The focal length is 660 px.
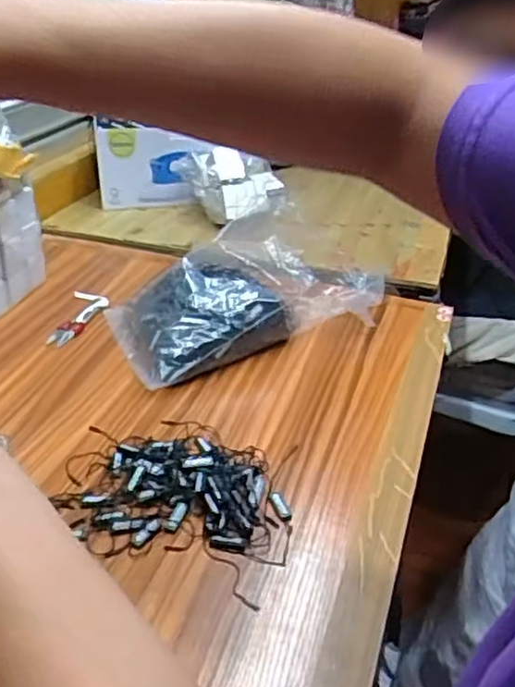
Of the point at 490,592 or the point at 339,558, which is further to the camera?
the point at 490,592

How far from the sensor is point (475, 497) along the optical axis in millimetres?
2513

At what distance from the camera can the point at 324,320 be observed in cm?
79.6

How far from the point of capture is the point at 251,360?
73.3cm

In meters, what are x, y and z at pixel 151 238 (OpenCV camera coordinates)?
(-0.160, -0.159, 0.977)

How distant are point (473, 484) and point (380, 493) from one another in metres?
2.10

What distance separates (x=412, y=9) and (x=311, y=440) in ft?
6.46

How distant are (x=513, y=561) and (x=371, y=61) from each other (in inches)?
34.91

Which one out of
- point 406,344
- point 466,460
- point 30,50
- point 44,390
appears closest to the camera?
point 30,50

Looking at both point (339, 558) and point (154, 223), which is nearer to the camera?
point (339, 558)

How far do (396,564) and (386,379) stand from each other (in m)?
0.24

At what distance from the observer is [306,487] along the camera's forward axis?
568mm

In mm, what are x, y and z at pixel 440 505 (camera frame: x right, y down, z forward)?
(682, 601, 2507)

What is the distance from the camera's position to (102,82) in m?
0.27

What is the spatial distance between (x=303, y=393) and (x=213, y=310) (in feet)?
0.43

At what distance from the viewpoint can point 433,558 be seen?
1.56 meters

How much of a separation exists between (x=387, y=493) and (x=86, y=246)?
613mm

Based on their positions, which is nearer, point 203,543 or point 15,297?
point 203,543

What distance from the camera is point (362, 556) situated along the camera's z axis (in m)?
0.51

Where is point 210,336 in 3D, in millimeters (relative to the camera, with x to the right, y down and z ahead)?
(-50, -8, 685)

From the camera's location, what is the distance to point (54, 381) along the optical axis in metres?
0.69

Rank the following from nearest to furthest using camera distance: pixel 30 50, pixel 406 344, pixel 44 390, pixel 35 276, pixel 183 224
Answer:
pixel 30 50 < pixel 44 390 < pixel 406 344 < pixel 35 276 < pixel 183 224

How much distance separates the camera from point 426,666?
3.825ft
